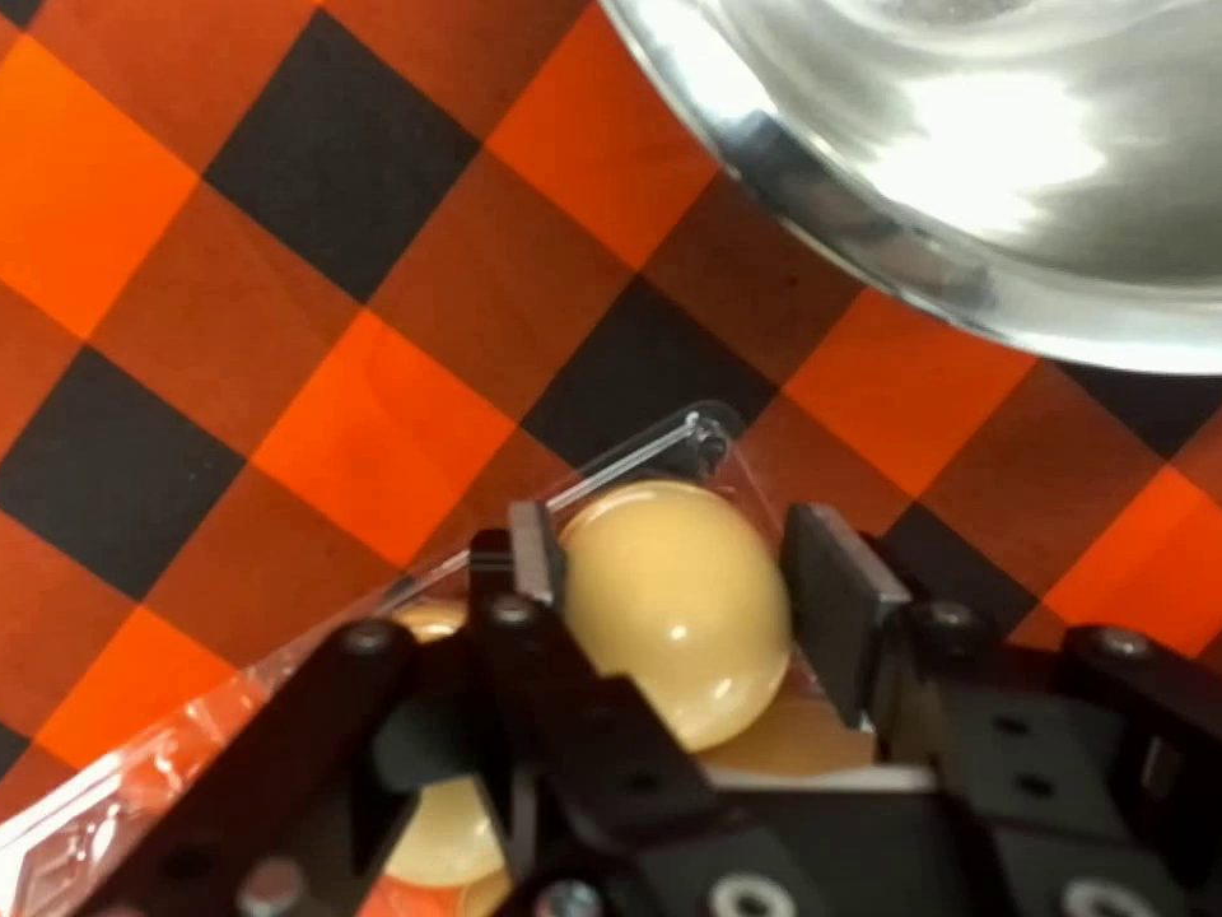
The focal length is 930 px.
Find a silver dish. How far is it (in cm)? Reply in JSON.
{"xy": [814, 210], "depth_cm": 11.7}
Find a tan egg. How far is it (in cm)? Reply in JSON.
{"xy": [680, 572], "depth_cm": 15.1}
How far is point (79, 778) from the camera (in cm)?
20.9
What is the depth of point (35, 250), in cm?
18.7
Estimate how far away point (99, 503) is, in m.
0.198
